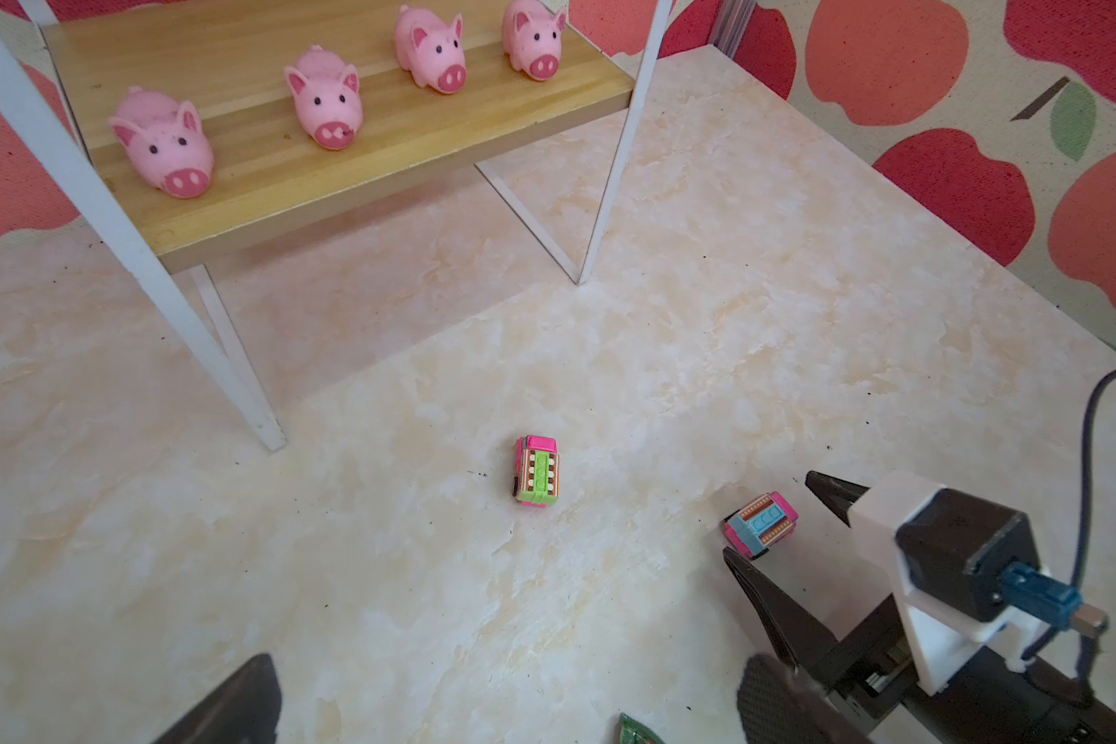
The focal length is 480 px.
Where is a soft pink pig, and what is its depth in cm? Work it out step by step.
Pixel: (157, 126)
Opposite edges: (130, 161), (200, 121)
Size in the image = √((200 - 130)² + (161 - 121)²) = 81 px
True size ≈ 3.3 cm
Distance from the camera = focal length · true size / size in the image = 480 · 3.3 / 81 = 19.6 cm
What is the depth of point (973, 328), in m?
0.455
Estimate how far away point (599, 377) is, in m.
0.388
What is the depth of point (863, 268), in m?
0.480
